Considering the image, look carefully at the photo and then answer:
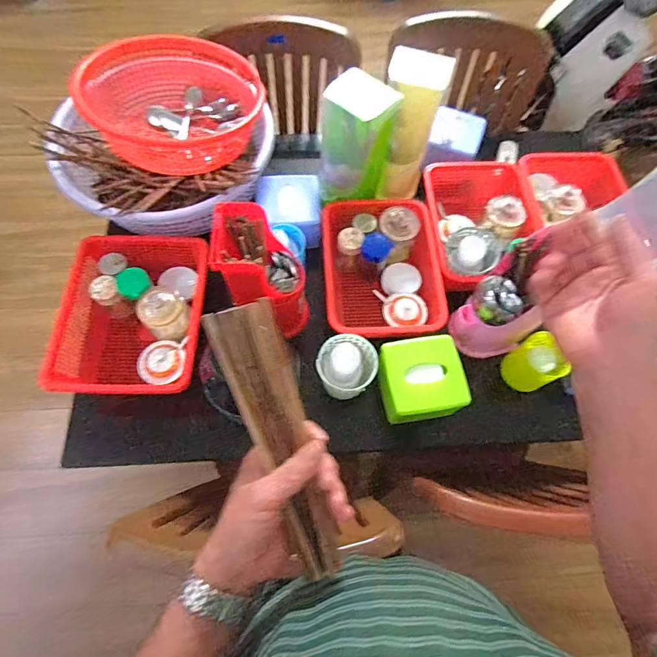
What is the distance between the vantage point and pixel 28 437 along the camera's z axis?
1.727 meters

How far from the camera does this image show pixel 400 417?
686mm

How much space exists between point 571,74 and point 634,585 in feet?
4.506

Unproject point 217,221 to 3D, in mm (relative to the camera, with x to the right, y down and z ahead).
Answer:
(-165, -159, 604)

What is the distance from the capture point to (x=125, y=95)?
2.625ft

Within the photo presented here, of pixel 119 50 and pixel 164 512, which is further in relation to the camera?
pixel 119 50

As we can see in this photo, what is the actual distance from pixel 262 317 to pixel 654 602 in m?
0.400

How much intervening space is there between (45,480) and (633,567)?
210.9 cm

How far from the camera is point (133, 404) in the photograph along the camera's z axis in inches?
31.87

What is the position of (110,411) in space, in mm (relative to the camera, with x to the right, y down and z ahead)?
(-416, 159, 773)

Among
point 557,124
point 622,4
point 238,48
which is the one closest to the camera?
point 238,48

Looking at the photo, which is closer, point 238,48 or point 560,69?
point 238,48

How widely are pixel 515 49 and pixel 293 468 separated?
3.549ft

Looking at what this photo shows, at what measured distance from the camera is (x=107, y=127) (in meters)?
0.728

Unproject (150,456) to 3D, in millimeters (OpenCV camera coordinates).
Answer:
(-354, 254, 808)

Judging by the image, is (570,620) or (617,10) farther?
(617,10)

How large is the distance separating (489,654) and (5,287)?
2.039m

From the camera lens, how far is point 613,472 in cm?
35.9

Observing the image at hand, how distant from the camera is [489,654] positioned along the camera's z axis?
0.267m

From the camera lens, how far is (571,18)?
1088mm

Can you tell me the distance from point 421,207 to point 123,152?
585mm

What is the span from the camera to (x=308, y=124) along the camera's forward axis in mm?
1055

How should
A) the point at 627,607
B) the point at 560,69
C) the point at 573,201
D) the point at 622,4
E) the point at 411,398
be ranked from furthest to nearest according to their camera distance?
the point at 560,69
the point at 622,4
the point at 573,201
the point at 411,398
the point at 627,607
